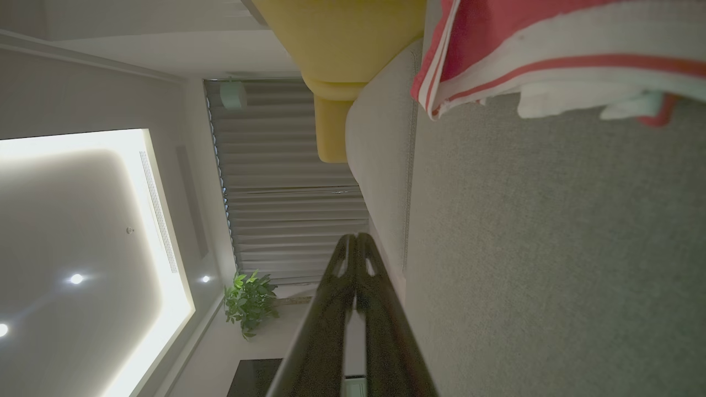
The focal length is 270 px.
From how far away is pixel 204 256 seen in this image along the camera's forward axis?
12.465ft

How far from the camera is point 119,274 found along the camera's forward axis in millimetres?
2461

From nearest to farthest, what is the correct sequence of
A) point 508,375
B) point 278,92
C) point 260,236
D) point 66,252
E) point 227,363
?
point 508,375
point 66,252
point 227,363
point 278,92
point 260,236

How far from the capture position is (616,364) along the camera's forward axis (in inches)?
4.31

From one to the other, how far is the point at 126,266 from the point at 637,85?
3.388m

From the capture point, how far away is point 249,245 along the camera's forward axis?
13.310 ft

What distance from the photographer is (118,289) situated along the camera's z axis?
2451 millimetres

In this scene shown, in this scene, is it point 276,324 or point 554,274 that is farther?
point 276,324

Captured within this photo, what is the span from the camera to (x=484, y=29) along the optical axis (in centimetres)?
13.5

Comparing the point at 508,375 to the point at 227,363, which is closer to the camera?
the point at 508,375

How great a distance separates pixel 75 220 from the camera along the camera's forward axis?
6.635 feet

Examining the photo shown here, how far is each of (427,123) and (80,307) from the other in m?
2.947

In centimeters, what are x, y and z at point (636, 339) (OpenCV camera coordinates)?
(11.2, 4.7, 10.2)

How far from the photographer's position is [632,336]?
0.103 meters

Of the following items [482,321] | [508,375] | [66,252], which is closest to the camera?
[508,375]

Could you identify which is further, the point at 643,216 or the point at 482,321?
the point at 482,321

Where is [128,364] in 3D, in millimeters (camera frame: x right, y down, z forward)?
(-2182, 1396, 2549)

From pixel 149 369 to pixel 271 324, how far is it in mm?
1297

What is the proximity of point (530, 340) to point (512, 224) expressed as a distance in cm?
6.9

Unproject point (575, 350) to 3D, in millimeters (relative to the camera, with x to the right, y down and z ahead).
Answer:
(108, 63, 128)

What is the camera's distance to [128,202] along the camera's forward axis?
2555mm

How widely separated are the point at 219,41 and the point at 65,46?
972mm

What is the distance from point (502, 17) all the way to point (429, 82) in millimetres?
56
